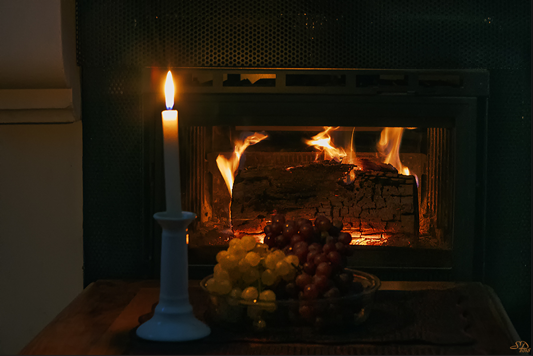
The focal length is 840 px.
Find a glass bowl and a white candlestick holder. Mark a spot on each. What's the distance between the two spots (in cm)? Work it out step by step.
Glass bowl: pixel (295, 309), depth ≈ 118.3 cm
White candlestick holder: pixel (173, 287), depth ≈ 117.8 cm
Difference across the image ≈ 17.6 cm
Depth difference = 118.3 - 117.8 = 0.5 cm
Distance = √(difference across the image² + depth difference²) = √(17.6² + 0.5²) = 17.6 cm
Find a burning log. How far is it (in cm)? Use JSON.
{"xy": [327, 197], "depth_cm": 164.4}
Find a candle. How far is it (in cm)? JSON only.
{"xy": [172, 151], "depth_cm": 114.0}
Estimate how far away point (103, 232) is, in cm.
160.2
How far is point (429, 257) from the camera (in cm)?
158.0
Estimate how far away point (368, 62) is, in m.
1.552
